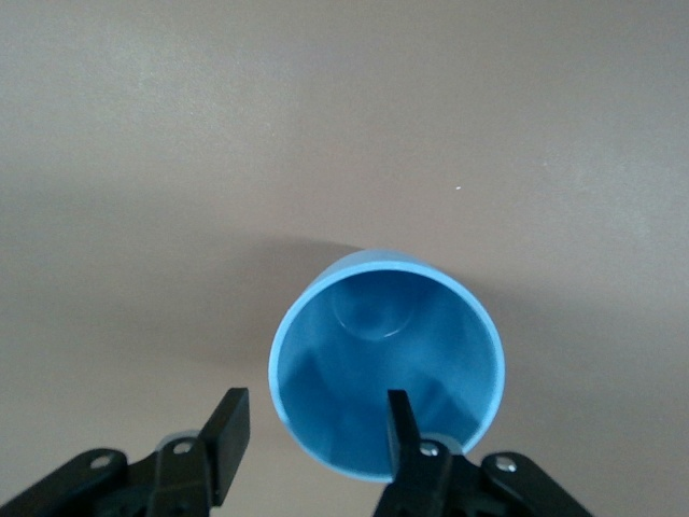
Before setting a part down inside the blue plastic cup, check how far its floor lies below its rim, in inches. Around 4.2 inches.
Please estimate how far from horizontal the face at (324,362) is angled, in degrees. Around 86 degrees.
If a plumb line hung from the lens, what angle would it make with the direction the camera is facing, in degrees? Around 10 degrees.
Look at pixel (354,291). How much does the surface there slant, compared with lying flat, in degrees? Around 3 degrees.
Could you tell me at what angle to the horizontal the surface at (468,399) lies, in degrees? Around 89 degrees.
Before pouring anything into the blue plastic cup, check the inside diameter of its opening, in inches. Around 2.9 inches.
